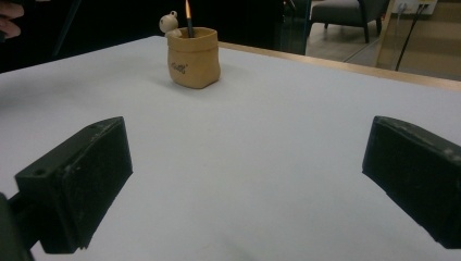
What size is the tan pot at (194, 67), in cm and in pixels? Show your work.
Real span ≈ 7.7 cm
Edges: (167, 60), (217, 56)
Span in pixels = √((217 - 167)² + (60 - 56)²) = 50 px
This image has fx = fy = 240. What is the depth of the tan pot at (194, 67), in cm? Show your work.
Distance from the camera = focal length × real span / span in pixels = 240 × 7.7 / 50 = 37.0 cm
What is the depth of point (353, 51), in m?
2.736
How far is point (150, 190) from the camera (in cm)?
20.3
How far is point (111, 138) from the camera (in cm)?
7.6
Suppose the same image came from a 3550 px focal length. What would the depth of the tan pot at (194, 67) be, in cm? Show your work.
Distance from the camera = focal length × real span / span in pixels = 3550 × 7.7 / 50 = 546.7 cm
